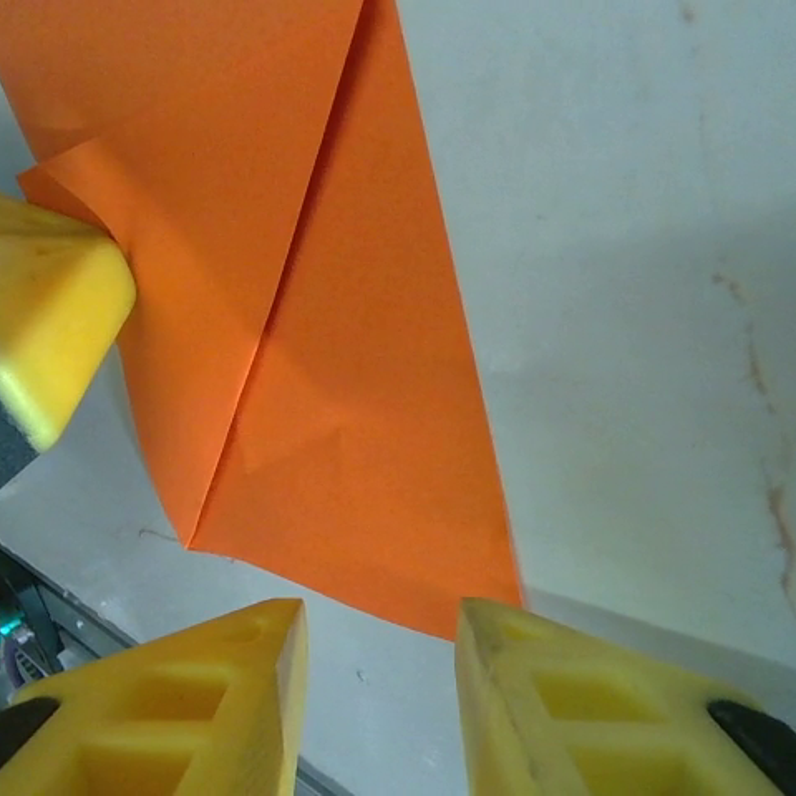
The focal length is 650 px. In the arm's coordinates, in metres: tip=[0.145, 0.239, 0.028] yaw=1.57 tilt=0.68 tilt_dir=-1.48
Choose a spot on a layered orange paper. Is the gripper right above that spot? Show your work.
Layered orange paper: pixel (241, 140)
Spot straight below the gripper: (454, 559)
Error right in the image ≈ -0.042 m
Error up in the image ≈ 0.060 m
Image right, in the arm's axes = (cos(yaw), sin(yaw)) = (cos(1.57), sin(1.57)) = (0.001, 1.000)
Image up, in the arm's axes = (-sin(yaw), cos(yaw)) = (-1.000, 0.001)
Move = error right × image right + error up × image up = -0.042 × (0.001, 1.000) + 0.060 × (-1.000, 0.001) = (-0.060, -0.042) m
New position = tip + move = (0.145, 0.239) + (-0.060, -0.042) = (0.085, 0.197) m
Distance to move = √((-0.060)² + (-0.042)²) = 0.073 m
Lined up (within 0.02 m)? 0.073 ≥ 0.02, so no
